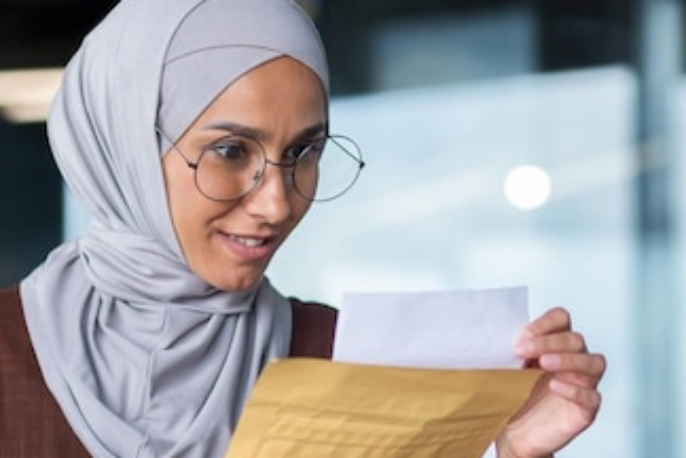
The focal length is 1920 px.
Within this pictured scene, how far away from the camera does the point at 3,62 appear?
182 inches

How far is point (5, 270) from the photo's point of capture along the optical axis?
4559mm

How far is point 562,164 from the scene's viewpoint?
178 inches

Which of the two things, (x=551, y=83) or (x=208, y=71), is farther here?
(x=551, y=83)

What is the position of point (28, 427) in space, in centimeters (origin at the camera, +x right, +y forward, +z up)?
(-28, 170, -18)

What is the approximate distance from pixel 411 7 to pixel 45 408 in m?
3.04

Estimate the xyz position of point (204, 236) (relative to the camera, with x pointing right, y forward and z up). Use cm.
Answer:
(-12, 168, -1)

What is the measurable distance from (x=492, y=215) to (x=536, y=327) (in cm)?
307

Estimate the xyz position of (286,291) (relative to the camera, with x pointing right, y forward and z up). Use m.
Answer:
(-0.14, 4.64, -0.15)

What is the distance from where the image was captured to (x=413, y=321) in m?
1.32

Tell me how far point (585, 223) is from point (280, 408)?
10.8ft

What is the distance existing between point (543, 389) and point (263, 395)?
0.39 meters

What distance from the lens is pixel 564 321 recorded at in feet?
4.86

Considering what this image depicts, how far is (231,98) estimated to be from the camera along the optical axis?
65.8 inches

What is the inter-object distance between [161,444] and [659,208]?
2955 millimetres

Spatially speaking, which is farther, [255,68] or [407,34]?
[407,34]

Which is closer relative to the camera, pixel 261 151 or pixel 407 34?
pixel 261 151

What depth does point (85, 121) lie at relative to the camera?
181cm

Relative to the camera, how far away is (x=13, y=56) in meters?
4.62

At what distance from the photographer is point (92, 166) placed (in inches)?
70.8

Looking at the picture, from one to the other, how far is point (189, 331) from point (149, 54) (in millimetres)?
255
